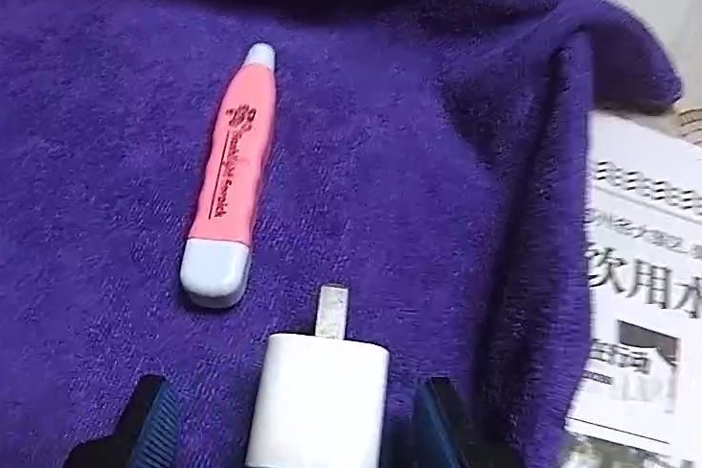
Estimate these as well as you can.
Operator: Relative to the pink pen-shaped stick at (230, 161), how far left/right, up/down and forward/back is the white plug charger at (321, 410), using the camera's directions? [cm] Count right and up and forward as positive.
Robot: +2.2, -5.4, -4.7
Operator: If the gripper fingers can only open to 3 cm, is the pink pen-shaped stick at (230, 161) too wide to fit between them? Return a boolean.
Robot: false
